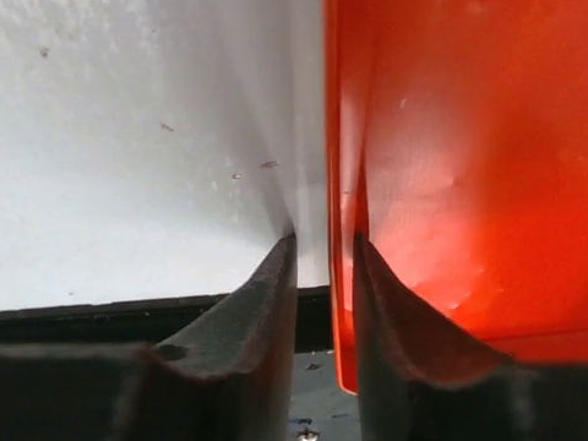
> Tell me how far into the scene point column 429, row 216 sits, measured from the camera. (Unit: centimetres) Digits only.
14
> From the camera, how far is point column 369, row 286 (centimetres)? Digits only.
11
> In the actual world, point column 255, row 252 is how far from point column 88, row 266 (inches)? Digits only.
2
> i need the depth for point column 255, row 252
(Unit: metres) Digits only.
0.15
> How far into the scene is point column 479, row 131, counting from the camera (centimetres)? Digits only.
12
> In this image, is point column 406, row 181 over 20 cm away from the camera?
No
